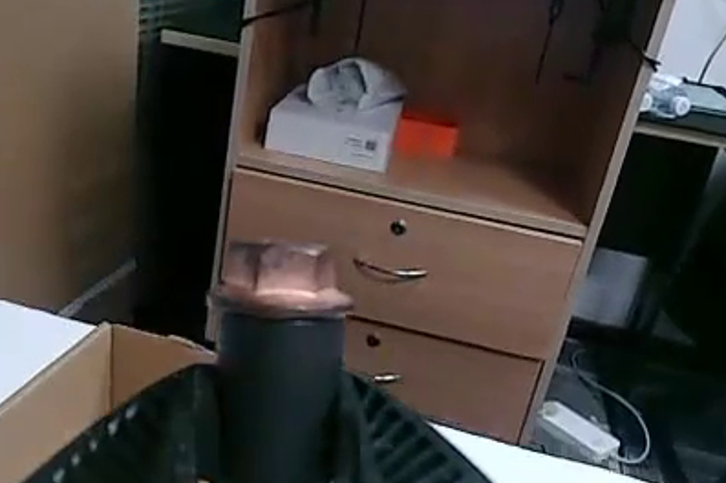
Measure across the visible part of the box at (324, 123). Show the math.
Real size ≈ 19.2 cm
Edges: (272, 113), (392, 137)
Size in pixels = √((392 − 272)² + (137 − 113)²) = 122 px
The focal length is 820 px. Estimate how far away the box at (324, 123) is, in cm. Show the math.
Distance = focal length × real size ÷ size in pixels = 820 × 19.2 ÷ 122 = 129.0 cm
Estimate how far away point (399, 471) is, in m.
0.105
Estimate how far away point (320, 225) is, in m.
1.235
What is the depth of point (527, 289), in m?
1.188
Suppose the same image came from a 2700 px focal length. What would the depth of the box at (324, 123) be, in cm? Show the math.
Distance = focal length × real size ÷ size in pixels = 2700 × 19.2 ÷ 122 = 424.9 cm
